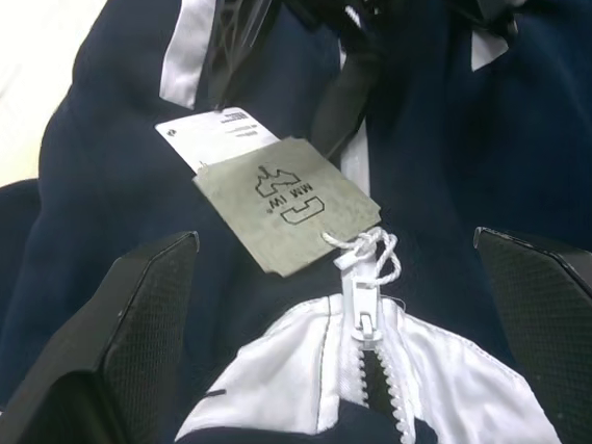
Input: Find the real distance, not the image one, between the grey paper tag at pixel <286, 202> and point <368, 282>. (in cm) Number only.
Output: 5.1
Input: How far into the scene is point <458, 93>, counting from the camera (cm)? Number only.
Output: 19.4
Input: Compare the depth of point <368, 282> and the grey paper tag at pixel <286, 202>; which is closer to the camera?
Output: point <368, 282>
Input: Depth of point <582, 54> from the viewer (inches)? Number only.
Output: 7.4
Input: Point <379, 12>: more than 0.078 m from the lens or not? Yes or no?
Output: Yes
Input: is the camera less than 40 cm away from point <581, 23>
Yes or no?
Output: Yes
